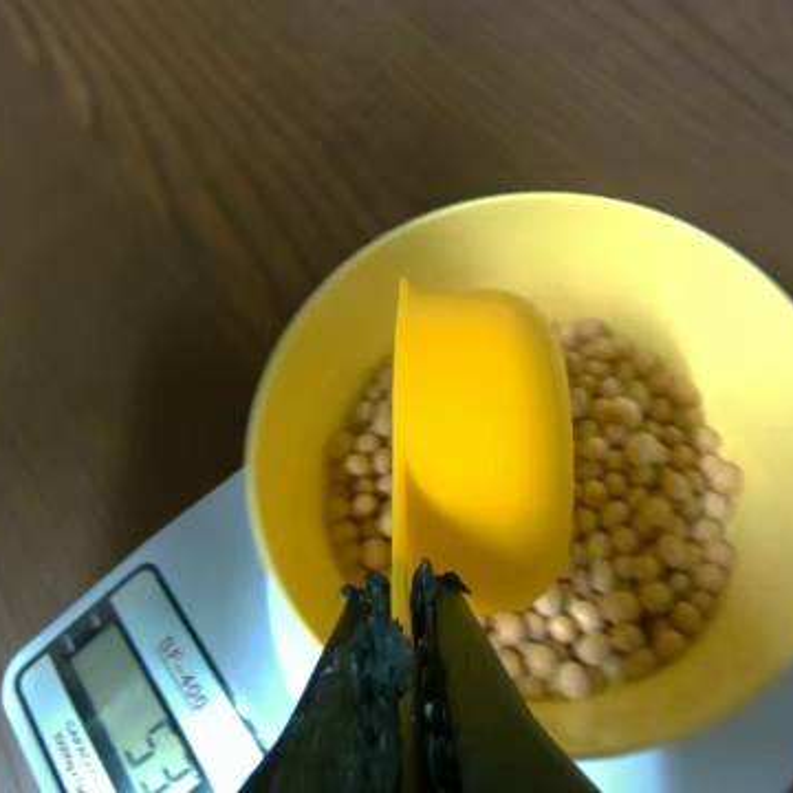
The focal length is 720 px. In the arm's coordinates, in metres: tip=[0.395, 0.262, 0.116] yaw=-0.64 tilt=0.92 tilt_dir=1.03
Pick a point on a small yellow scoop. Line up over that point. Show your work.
Small yellow scoop: pixel (483, 415)
Spot straight below the gripper: (443, 715)
Gap right in the picture ≈ 0.015 m
Gap up in the picture ≈ 0.036 m
Picture right, in the arm's axes = (cos(yaw), sin(yaw)) = (cos(-0.64), sin(-0.64)) = (0.802, -0.597)
Picture up, in the arm's axes = (-sin(yaw), cos(yaw)) = (0.597, 0.802)
Move = gap right × picture right + gap up × picture up = 0.015 × (0.802, -0.597) + 0.036 × (0.597, 0.802) = (0.034, 0.020) m
Target = tip + move = (0.395, 0.262) + (0.034, 0.020) = (0.429, 0.282) m
Length of the move = √(0.034² + 0.020²) = 0.039 m
Lined up before the move (within 0.02 m)? 0.039 ≥ 0.02, so no
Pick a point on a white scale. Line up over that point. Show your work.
White scale: pixel (155, 683)
Spot straight below the gripper: (443, 715)
Gap right in the picture ≈ -0.080 m
Gap up in the picture ≈ 0.007 m
Picture right, in the arm's axes = (cos(yaw), sin(yaw)) = (cos(-0.64), sin(-0.64)) = (0.802, -0.597)
Picture up, in the arm's axes = (-sin(yaw), cos(yaw)) = (0.597, 0.802)
Move = gap right × picture right + gap up × picture up = -0.080 × (0.802, -0.597) + 0.007 × (0.597, 0.802) = (-0.060, 0.053) m
Target = tip + move = (0.395, 0.262) + (-0.060, 0.053) = (0.335, 0.315) m
Length of the move = √((-0.060)² + 0.053²) = 0.080 m
Lined up before the move (within 0.02 m)? 0.080 ≥ 0.02, so no
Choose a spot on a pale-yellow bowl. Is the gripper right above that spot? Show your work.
Pale-yellow bowl: pixel (604, 261)
Spot straight below the gripper: (443, 715)
Gap right in the picture ≈ 0.046 m
Gap up in the picture ≈ 0.094 m
Picture right, in the arm's axes = (cos(yaw), sin(yaw)) = (cos(-0.64), sin(-0.64)) = (0.802, -0.597)
Picture up, in the arm's axes = (-sin(yaw), cos(yaw)) = (0.597, 0.802)
Move = gap right × picture right + gap up × picture up = 0.046 × (0.802, -0.597) + 0.094 × (0.597, 0.802) = (0.093, 0.048) m
Target = tip + move = (0.395, 0.262) + (0.093, 0.048) = (0.488, 0.310) m
Length of the move = √(0.093² + 0.048²) = 0.105 m
Lined up (within 0.02 m)? 0.105 ≥ 0.02, so no
